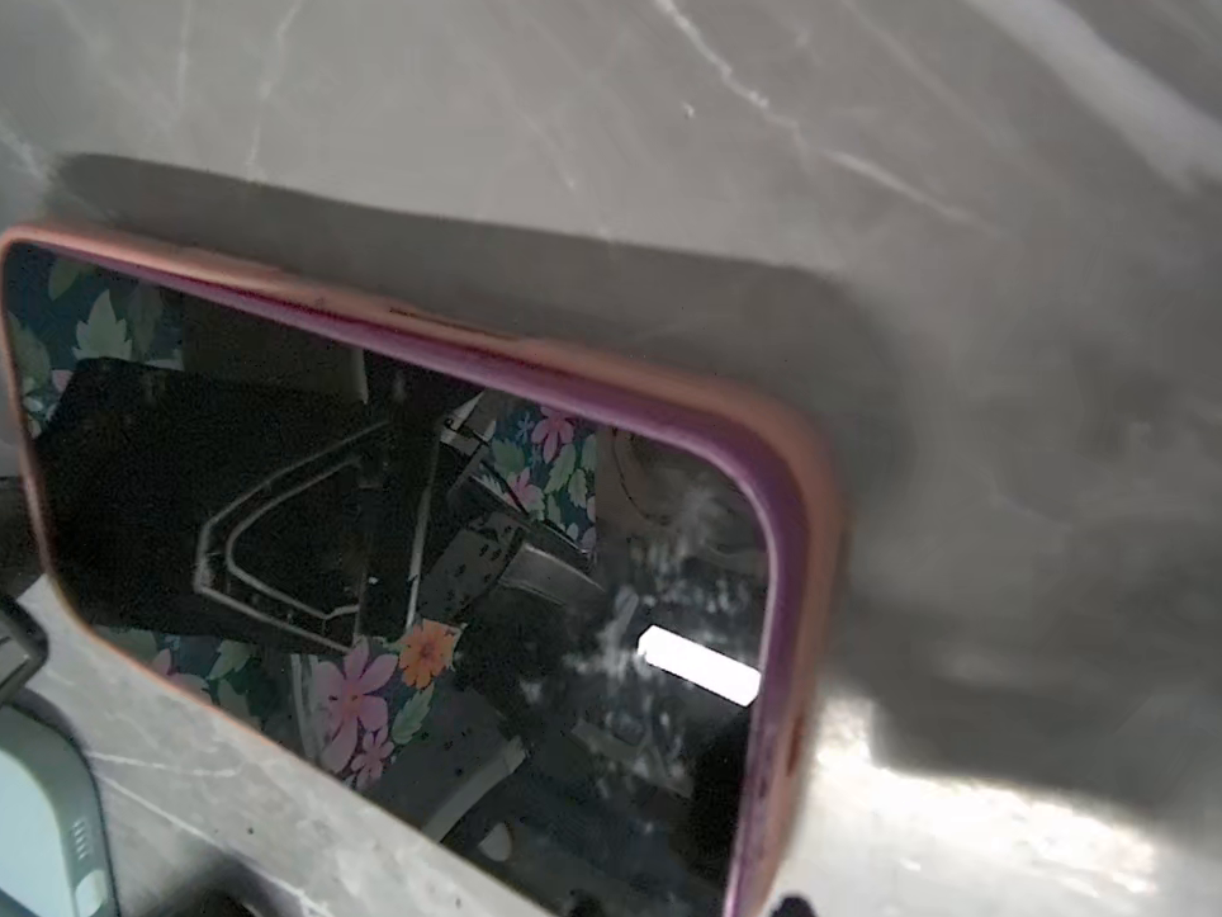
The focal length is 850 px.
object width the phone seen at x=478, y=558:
3 inches
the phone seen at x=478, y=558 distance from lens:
4 inches
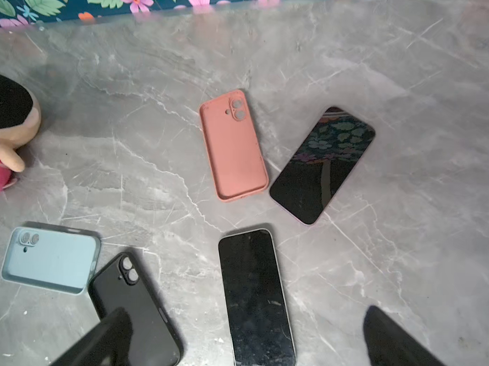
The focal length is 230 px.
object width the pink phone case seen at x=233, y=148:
3 inches
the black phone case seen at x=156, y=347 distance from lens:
11 inches
